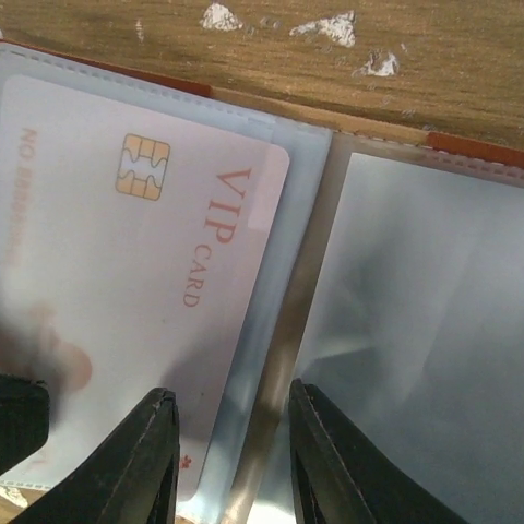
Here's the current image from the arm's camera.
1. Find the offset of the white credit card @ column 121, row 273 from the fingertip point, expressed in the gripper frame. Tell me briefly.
2.3 centimetres left, 3.1 centimetres up and 0.7 centimetres forward to get there.
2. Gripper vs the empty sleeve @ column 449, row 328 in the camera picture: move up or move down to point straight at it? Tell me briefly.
Go up to aim at the empty sleeve @ column 449, row 328.
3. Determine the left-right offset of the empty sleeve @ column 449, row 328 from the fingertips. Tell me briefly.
Approximately 4.3 centimetres right.
